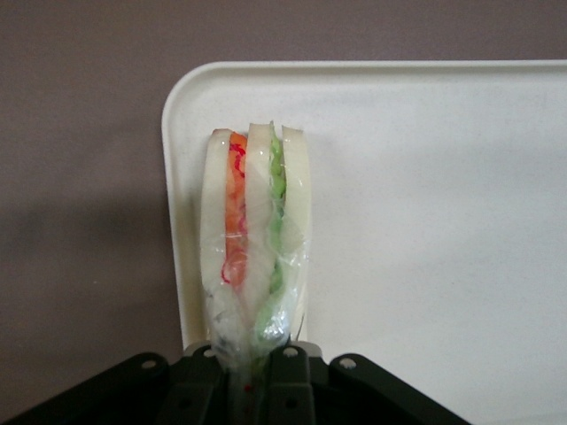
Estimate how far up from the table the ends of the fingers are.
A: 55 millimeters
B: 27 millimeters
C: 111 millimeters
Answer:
A
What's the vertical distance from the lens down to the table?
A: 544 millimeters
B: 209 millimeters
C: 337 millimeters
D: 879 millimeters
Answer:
B
